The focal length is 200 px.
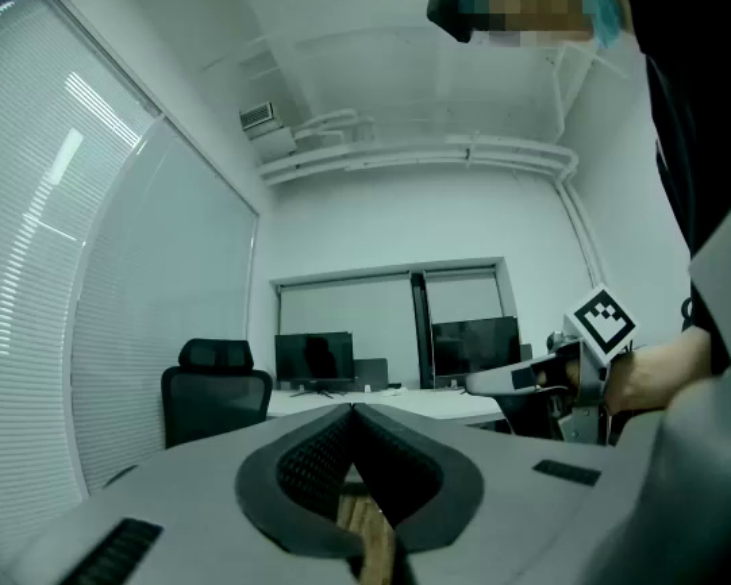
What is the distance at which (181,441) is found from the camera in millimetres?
559

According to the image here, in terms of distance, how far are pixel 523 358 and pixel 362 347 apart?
135.1 centimetres

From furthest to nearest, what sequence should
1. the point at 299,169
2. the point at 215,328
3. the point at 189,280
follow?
the point at 299,169 → the point at 215,328 → the point at 189,280

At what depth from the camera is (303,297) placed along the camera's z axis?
2.008m

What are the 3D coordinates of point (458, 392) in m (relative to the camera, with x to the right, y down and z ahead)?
(0.646, 0.673, 1.251)

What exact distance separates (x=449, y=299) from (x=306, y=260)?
4.683 ft

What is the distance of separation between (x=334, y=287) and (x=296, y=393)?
41.19 inches

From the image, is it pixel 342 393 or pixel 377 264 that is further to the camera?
pixel 377 264

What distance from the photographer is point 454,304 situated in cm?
185.7

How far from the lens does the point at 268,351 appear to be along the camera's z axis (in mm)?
1738

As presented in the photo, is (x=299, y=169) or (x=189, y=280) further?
(x=299, y=169)

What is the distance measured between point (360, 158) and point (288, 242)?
1.125 metres

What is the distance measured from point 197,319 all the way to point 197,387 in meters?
0.485

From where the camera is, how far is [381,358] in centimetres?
154.2

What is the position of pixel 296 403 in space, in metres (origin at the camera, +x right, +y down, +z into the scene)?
(-0.441, 0.720, 1.173)

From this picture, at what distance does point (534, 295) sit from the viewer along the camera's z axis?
1589mm

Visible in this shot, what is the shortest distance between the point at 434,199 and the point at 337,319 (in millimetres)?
1562

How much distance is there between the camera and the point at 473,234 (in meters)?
1.820

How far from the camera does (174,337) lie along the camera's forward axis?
0.843 meters

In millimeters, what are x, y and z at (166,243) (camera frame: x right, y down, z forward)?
(-1091, -290, 834)

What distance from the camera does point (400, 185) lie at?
207.9 cm

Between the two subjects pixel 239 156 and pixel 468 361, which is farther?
pixel 239 156

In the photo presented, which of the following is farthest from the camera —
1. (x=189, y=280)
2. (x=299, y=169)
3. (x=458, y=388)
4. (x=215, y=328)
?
(x=299, y=169)
